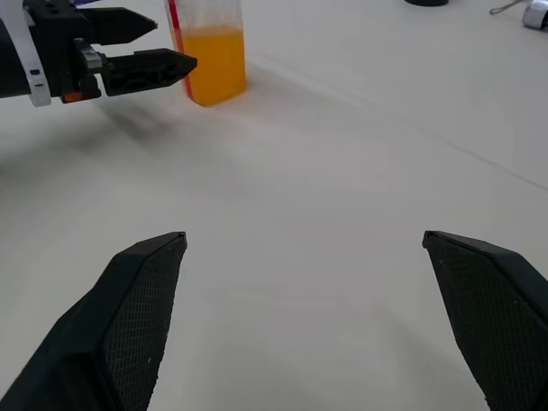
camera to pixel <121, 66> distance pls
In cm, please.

The camera is 24.3 centimeters from pixel <121, 66>.

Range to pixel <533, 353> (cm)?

Somewhere near 6.1 centimeters.

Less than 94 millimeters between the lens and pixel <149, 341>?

yes

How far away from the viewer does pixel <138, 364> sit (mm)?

67 millimeters from the camera.

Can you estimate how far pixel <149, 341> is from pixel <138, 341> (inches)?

Looks like 0.2 inches.

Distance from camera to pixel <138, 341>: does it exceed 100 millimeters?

no

